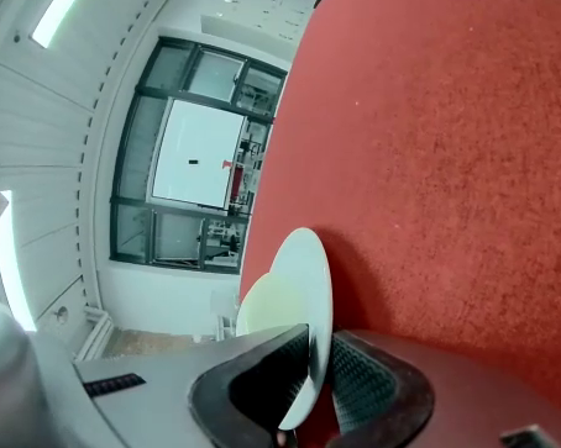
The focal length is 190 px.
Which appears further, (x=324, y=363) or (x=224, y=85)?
(x=224, y=85)

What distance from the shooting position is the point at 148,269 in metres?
2.469

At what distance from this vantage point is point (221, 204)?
2354 millimetres

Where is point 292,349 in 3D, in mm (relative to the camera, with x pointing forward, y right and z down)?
(82, 4, 63)

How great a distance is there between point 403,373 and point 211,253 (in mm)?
3039

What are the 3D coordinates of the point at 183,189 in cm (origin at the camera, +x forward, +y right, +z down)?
(219.5, -117.9, -42.1)

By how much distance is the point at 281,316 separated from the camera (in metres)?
0.145

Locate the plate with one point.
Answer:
[299, 301]

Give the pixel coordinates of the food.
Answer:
(269, 301)

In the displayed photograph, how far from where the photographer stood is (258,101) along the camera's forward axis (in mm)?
2498

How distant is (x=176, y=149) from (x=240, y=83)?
1.319m

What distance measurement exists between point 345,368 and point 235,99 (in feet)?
10.000

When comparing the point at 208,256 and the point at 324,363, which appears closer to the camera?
the point at 324,363

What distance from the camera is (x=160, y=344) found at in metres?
2.284

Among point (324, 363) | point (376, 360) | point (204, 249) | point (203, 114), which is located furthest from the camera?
point (204, 249)

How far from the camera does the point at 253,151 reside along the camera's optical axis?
2546 mm

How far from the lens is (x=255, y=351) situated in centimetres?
7.0

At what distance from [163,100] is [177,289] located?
268.5 centimetres

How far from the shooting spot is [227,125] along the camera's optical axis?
2.124 m
